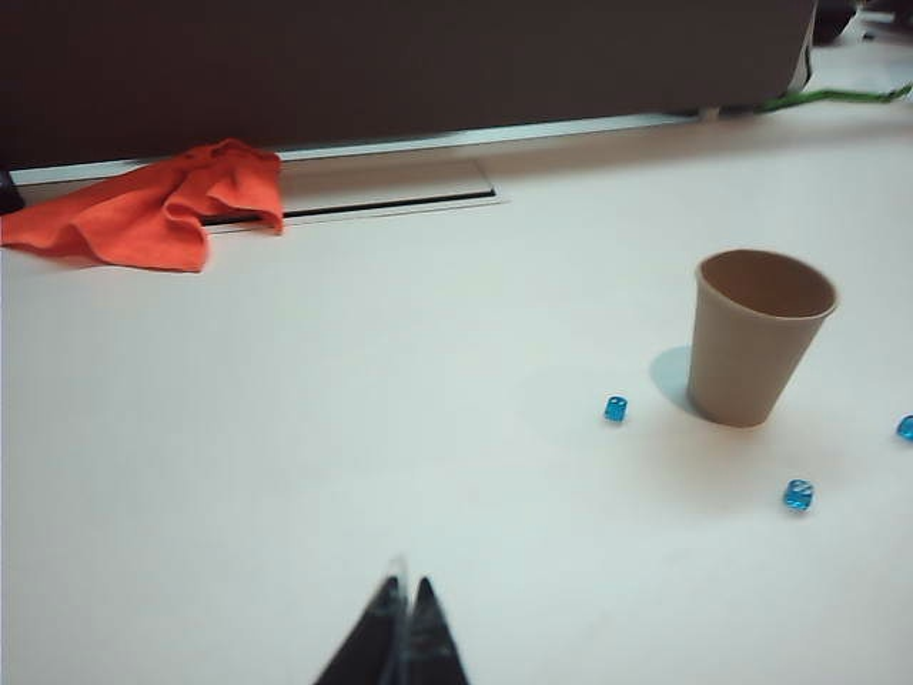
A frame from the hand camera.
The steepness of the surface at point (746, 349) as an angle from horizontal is 82°.
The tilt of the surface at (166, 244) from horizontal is 10°.
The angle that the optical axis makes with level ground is 39°.
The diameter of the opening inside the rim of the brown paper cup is 6.9 cm.
